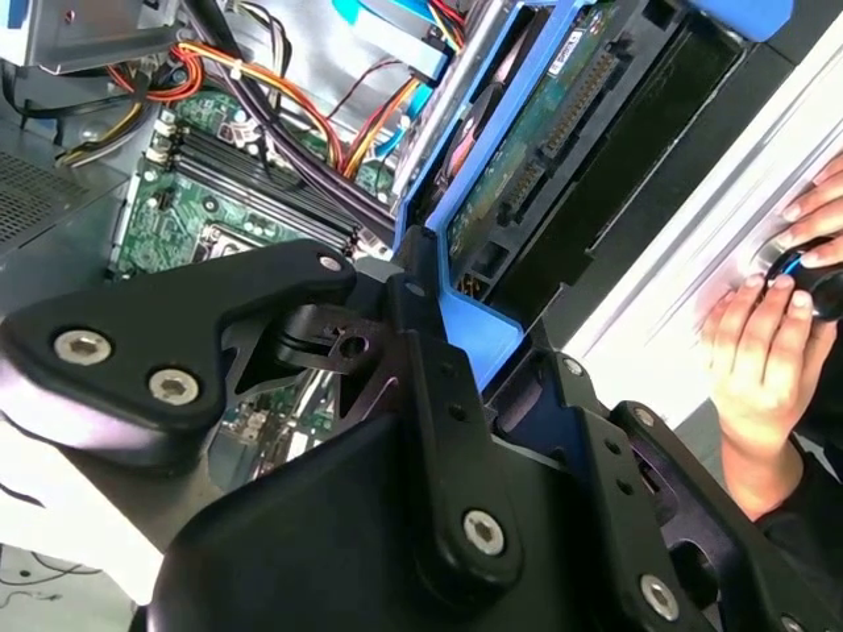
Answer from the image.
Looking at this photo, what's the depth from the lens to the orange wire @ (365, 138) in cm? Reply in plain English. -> The camera is 29.3 centimetres from the orange wire @ (365, 138).
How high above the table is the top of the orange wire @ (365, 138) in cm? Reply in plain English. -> Its top is 7.5 centimetres up.
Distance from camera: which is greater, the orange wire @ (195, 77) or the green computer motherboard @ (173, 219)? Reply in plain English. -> The green computer motherboard.
